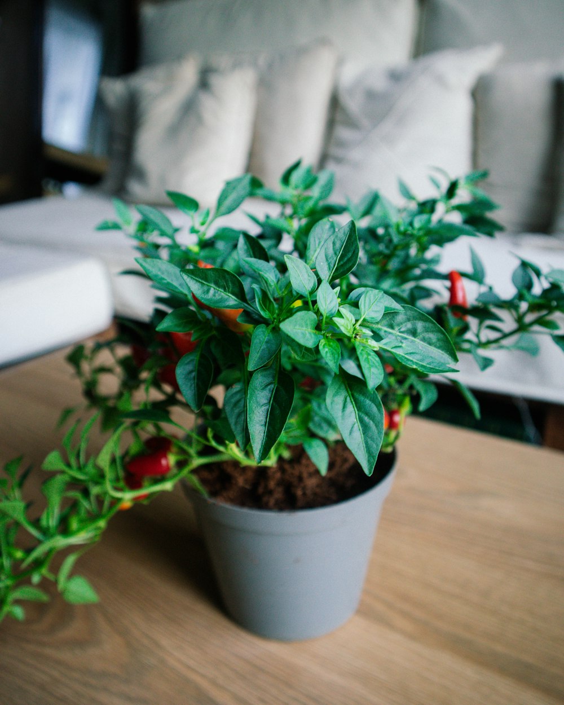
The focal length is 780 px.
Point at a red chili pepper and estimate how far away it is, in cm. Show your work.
Location: (223, 312)
Edges: (197, 263), (239, 332)
Span in pixels = √((239 − 197)² + (332 − 263)²) = 81 px
Actual span ≈ 4.6 cm
Depth = focal length × actual span / span in pixels = 780 × 4.6 / 81 = 44.3 cm
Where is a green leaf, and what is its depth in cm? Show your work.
Location: (357, 417)
Edges: (341, 372), (373, 471)
Span in pixels = √((373 − 341)² + (471 − 372)²) = 104 px
Actual span ≈ 5.2 cm
Depth = focal length × actual span / span in pixels = 780 × 5.2 / 104 = 39.0 cm
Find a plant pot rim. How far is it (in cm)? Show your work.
Location: (300, 511)
Edges: (192, 501), (391, 484)
Span in pixels = √((391 − 192)² + (501 − 484)²) = 200 px
Actual span ≈ 12.8 cm
Depth = focal length × actual span / span in pixels = 780 × 12.8 / 200 = 49.9 cm
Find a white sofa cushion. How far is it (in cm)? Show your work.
Location: (406, 123)
Edges: (335, 179), (501, 49)
Span in pixels = √((501 − 335)² + (179 − 49)²) = 211 px
Actual span ≈ 42.5 cm
Depth = focal length × actual span / span in pixels = 780 × 42.5 / 211 = 157.1 cm
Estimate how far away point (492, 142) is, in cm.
156.7
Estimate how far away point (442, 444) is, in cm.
80.7
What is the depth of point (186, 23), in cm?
211.0
